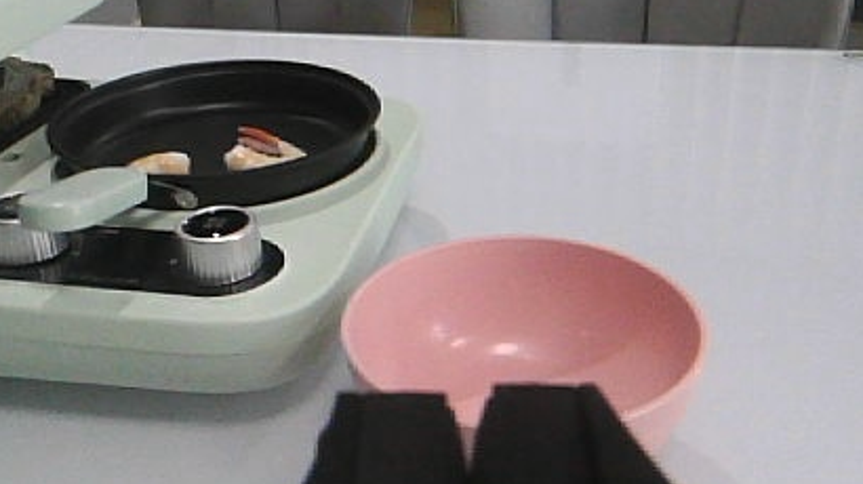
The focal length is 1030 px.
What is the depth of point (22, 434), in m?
0.417
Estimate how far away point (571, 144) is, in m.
0.689
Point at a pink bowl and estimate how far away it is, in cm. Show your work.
Pixel: (457, 318)
Edge pixels: (341, 329), (702, 350)
Span in pixels = √((702 - 341)² + (350 - 329)²) = 362 px
Real span ≈ 13.1 cm
Depth = focal length × real span / span in pixels = 1030 × 13.1 / 362 = 37.3 cm
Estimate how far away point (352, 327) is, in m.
0.371
